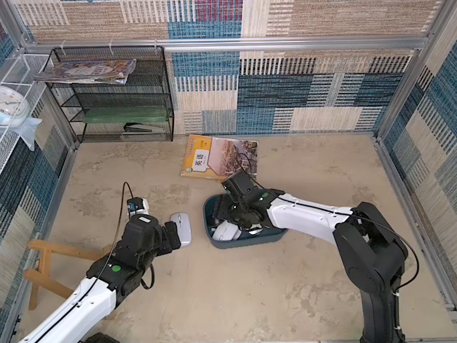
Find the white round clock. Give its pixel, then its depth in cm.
(0, 105), 76.1 cm
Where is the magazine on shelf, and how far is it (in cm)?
(116, 71), 88.7 cm
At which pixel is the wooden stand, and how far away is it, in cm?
(41, 275), 68.5 cm
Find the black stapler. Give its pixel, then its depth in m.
(129, 127), 1.114 m
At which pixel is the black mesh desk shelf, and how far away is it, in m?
(102, 93), 1.107 m
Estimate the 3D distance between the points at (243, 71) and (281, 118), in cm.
25.6
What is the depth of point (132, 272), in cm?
59.5
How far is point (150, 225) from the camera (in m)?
0.64
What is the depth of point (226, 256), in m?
0.94
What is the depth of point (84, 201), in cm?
105.5
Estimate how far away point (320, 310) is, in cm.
83.6
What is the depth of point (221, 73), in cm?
106.3
